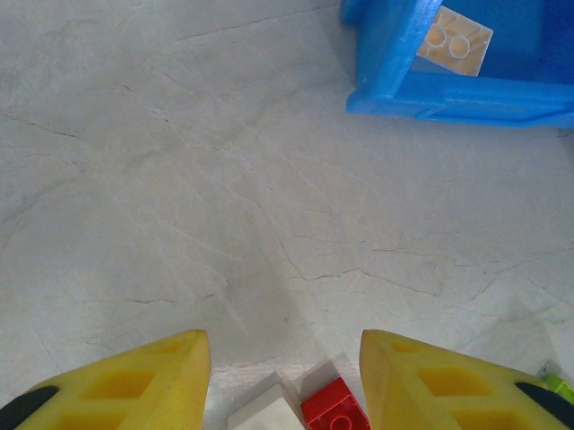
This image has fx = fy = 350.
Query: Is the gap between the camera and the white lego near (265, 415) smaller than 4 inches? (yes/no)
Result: No.
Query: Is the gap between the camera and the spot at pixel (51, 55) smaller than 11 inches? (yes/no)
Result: Yes.
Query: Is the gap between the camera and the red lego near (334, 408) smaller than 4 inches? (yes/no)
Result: No.
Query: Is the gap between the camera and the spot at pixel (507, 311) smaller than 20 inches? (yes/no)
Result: Yes.
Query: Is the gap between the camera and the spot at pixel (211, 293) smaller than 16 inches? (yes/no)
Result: Yes.
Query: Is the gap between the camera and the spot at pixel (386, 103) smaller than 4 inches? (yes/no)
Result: No.
